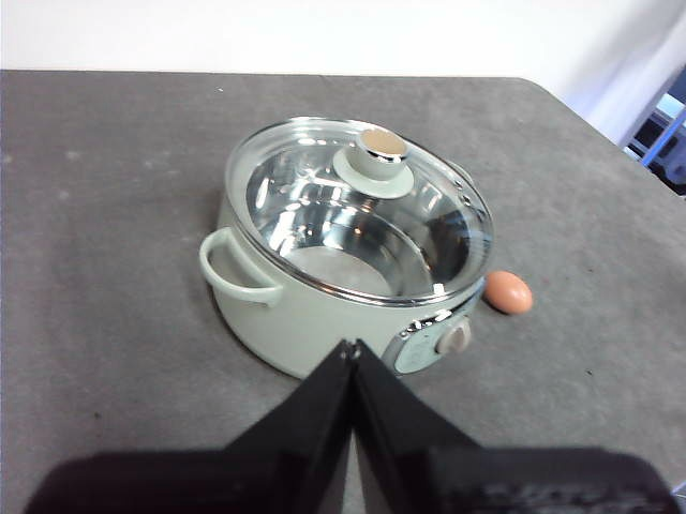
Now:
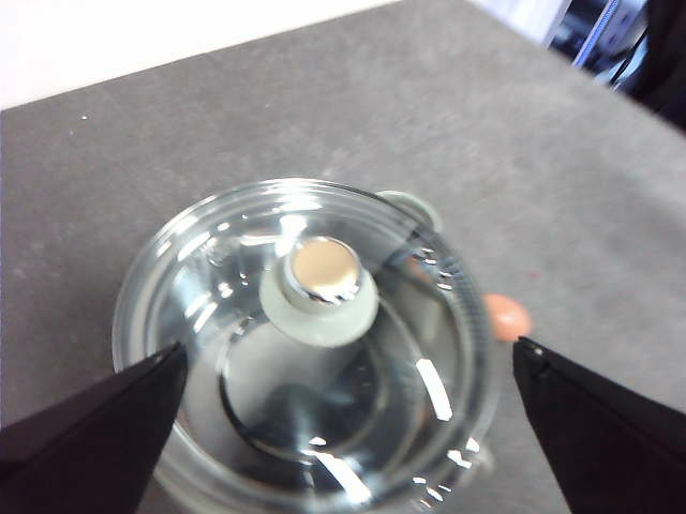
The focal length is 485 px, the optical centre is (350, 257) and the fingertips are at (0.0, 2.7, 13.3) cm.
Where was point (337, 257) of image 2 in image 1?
[392, 142]
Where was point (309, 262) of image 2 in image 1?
[373, 138]
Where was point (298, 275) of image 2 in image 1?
[364, 141]
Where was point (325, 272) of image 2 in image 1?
[382, 146]
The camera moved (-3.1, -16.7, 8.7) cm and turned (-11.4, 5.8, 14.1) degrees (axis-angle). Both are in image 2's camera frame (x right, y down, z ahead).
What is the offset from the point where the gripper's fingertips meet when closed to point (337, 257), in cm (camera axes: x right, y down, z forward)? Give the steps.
Match in image 1: (392, 142)
Lens distortion: small
With the camera's turn undone = (392, 142) rotated by (11.4, -5.8, -14.1) degrees = (301, 33)
Disparity in y = 33 - 257 = -224 px
Pixels from centre = 33 - 257 = -224 px
Depth = (focal length · move down - pixels from centre · move ahead) / disparity = (485 · (-16.7) - (-224) · 8.7) / (-224) = (-8099.5 - (-1948.8)) / (-224) = -6150.7 / (-224) = 27.5 cm
Right of the camera = (x - centre x) · depth / focal length = (337 - 350) · 27.5 / 485 = -0.7 cm
Down from the camera = (y - centre y) · depth / focal length = (257 - 257) · 27.5 / 485 = 0.0 cm
Offset = (right, down, depth) - fingertips = (-0.7, 0.0, 27.5) - (0.0, 2.7, 13.3) = (-0.7, -2.7, 14.2) cm
Between the fingers? no
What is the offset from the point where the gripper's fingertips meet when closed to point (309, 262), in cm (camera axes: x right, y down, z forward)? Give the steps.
Match in image 1: (373, 138)
Lens distortion: small
With the camera's turn undone = (373, 138) rotated by (11.4, -5.8, -14.1) degrees = (280, 33)
Disparity in y = 33 - 262 = -229 px
Pixels from centre = 33 - 257 = -224 px
Depth = (focal length · move down - pixels from centre · move ahead) / disparity = (485 · (-16.7) - (-224) · 8.7) / (-229) = (-8099.5 - (-1948.8)) / (-229) = -6150.7 / (-229) = 26.9 cm
Right of the camera = (x - centre x) · depth / focal length = (309 - 350) · 26.9 / 485 = -2.3 cm
Down from the camera = (y - centre y) · depth / focal length = (262 - 257) · 26.9 / 485 = 0.3 cm
Offset = (right, down, depth) - fingertips = (-2.3, 0.3, 26.9) - (0.0, 2.7, 13.3) = (-2.3, -2.4, 13.6) cm
Between the fingers? no
